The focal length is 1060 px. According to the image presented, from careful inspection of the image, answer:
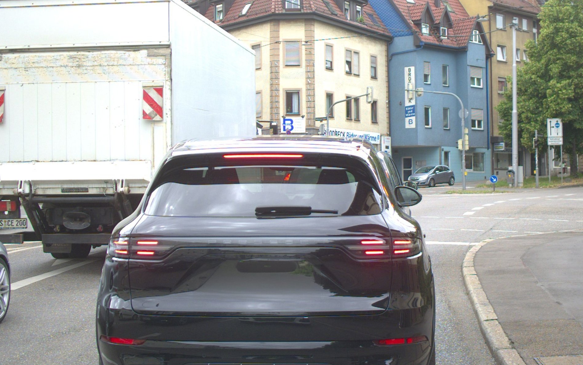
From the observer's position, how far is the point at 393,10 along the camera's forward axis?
79.1m

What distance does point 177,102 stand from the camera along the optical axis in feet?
43.1

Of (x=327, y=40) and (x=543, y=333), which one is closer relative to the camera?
(x=543, y=333)

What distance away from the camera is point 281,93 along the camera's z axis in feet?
226

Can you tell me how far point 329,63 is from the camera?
7016 centimetres

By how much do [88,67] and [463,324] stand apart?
622cm

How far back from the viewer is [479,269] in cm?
1345

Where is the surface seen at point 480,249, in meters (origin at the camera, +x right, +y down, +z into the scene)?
(3.07, 1.09, 17.19)

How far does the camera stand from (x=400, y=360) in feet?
18.3

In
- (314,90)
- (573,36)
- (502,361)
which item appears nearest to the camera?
(502,361)

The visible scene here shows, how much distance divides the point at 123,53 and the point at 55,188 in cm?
191

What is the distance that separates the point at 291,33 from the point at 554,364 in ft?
205

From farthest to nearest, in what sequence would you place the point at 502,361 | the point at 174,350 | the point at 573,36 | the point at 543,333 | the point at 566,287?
the point at 573,36 > the point at 566,287 > the point at 543,333 > the point at 502,361 > the point at 174,350

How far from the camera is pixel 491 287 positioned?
1165 centimetres

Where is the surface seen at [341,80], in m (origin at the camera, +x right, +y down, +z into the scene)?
(3.36, -6.82, 71.33)

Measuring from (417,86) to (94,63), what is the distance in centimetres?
6616

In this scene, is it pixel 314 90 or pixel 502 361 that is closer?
pixel 502 361

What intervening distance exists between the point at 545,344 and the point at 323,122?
201ft

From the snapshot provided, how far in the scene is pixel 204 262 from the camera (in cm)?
573

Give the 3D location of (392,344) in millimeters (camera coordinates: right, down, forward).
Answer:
(531, 843, 5544)

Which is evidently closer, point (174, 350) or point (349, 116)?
point (174, 350)

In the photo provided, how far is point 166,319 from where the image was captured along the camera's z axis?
5.64 meters

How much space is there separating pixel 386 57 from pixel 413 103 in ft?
13.1
